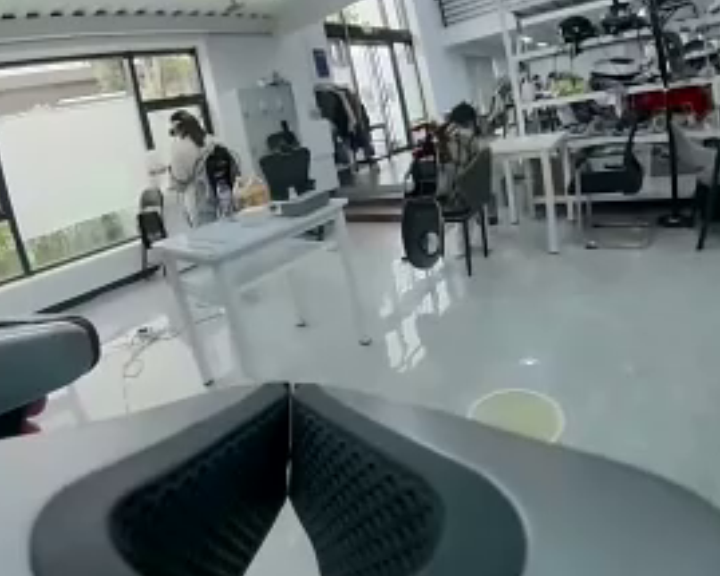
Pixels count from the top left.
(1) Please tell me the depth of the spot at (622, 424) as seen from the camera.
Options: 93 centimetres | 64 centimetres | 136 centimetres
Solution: 136 centimetres
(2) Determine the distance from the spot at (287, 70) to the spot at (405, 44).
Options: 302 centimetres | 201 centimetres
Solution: 201 centimetres
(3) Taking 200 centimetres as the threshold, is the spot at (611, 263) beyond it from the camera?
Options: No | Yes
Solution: Yes
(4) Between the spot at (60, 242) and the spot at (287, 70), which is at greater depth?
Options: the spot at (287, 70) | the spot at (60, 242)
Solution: the spot at (287, 70)
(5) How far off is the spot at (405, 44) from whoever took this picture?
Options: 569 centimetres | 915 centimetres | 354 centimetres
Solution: 569 centimetres
